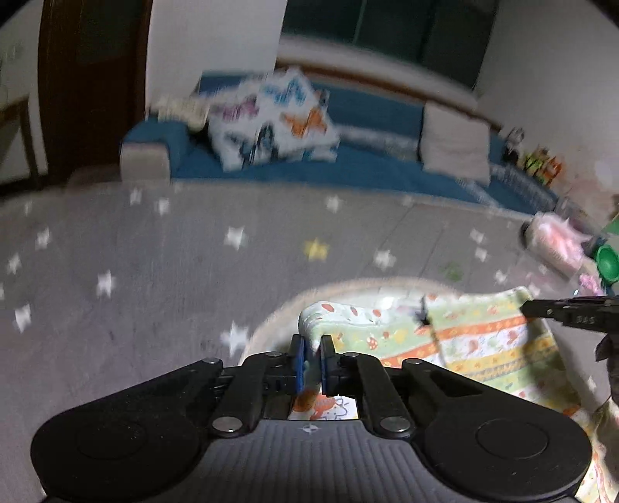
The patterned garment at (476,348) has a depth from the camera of 22.8cm.
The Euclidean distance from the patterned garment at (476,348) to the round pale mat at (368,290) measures 11.9cm.
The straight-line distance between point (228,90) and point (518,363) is 146.2cm.
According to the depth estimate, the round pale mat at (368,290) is 26.4cm from the camera.
